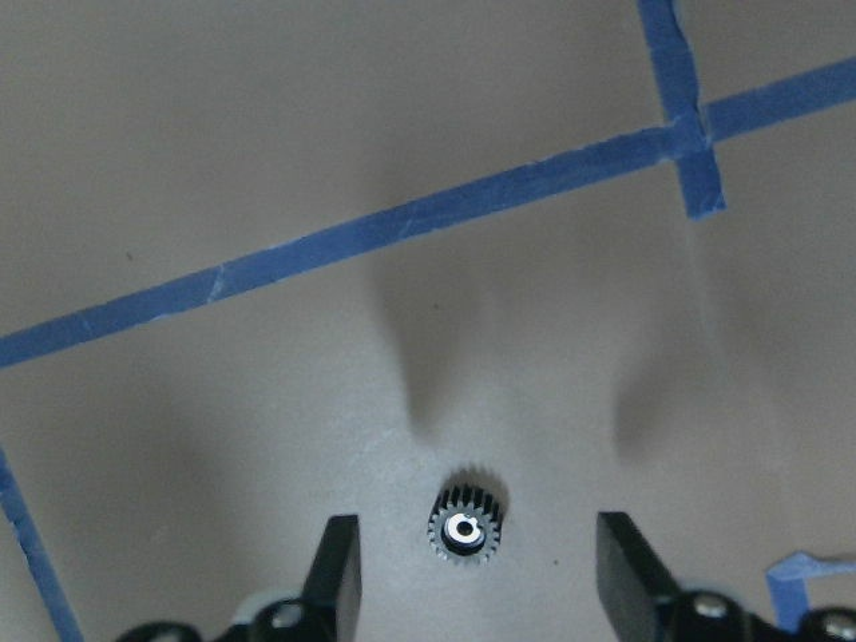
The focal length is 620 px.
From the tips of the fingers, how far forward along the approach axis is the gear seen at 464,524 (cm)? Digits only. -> 2.7
